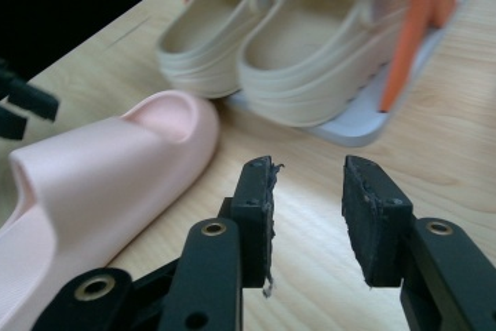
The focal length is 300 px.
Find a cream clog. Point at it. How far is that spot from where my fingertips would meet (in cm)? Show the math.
Where the fingertips would meet: pixel (308, 182), depth ≈ 11.2 cm
Cream clog: pixel (306, 69), depth ≈ 19.7 cm
Forward = object depth - fingertip depth = 19.7 - 11.2 = 8.5 cm
Right of the fingertips ≈ 0.6 cm
Down from the fingertips ≈ -6.9 cm
Straight-line distance = √(forward² + right² + down²) = √(8.5² + 0.6² + (-6.9)²) = 11.0 cm
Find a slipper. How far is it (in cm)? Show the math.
Pixel: (101, 175)
Opposite edges: (39, 142), (125, 244)
Size in the image = √((125 - 39)² + (244 - 142)²) = 133 px
Actual size ≈ 9.0 cm
Distance = focal length × actual size / size in the image = 300 × 9.0 / 133 = 20.3 cm
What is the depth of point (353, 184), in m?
0.092
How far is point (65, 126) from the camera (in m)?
0.348
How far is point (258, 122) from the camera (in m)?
0.269
